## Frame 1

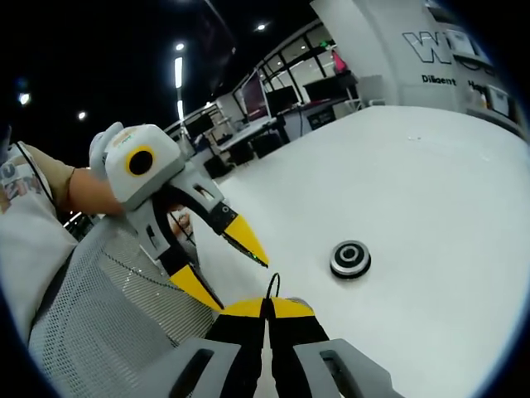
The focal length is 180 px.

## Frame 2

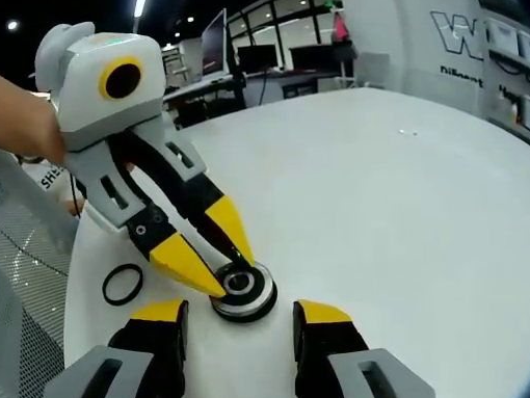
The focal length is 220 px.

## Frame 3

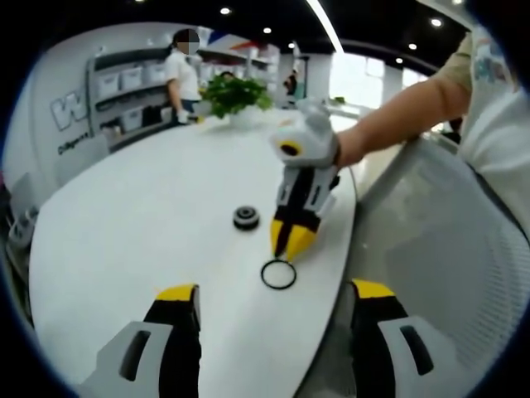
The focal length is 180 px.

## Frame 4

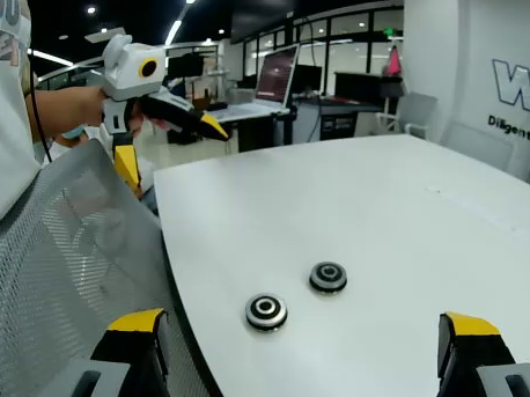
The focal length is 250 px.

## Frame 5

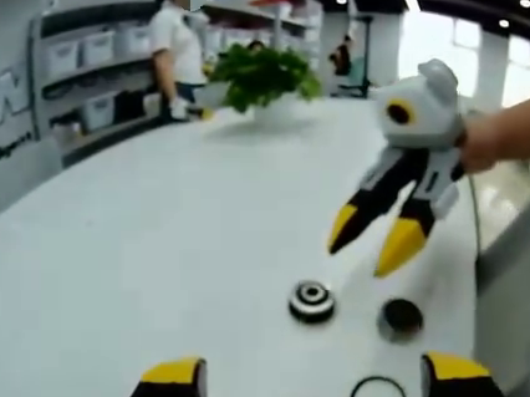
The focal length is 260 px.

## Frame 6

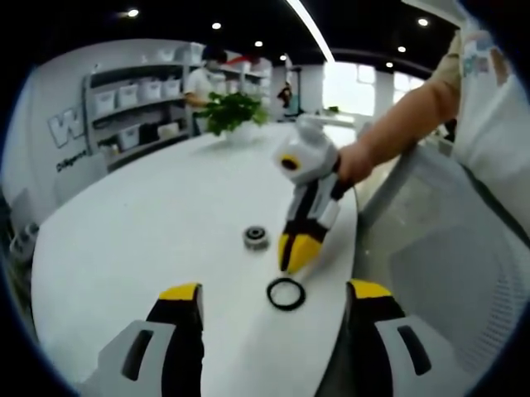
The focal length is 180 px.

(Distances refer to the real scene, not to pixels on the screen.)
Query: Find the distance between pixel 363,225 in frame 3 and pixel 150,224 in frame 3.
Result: 0.41 meters
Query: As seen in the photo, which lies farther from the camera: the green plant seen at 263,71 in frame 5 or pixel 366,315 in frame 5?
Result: the green plant seen at 263,71 in frame 5
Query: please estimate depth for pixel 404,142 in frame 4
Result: 1.00 meters
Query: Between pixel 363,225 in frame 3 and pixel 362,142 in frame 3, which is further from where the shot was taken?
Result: pixel 363,225 in frame 3
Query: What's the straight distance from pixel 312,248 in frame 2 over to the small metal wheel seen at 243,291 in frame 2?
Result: 0.07 meters
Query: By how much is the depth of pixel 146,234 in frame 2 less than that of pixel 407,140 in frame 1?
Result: 0.22 meters
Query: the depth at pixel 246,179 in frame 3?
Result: 0.41 meters
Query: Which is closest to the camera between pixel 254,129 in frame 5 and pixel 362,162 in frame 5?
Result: pixel 362,162 in frame 5
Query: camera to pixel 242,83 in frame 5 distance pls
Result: 0.79 meters
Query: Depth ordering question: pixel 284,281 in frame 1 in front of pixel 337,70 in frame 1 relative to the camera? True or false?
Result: true
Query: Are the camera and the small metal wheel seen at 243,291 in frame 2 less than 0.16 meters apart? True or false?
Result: true
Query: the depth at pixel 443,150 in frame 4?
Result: 0.95 meters
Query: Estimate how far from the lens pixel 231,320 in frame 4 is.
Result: 0.24 meters
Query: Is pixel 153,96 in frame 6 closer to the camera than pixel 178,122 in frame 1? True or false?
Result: true
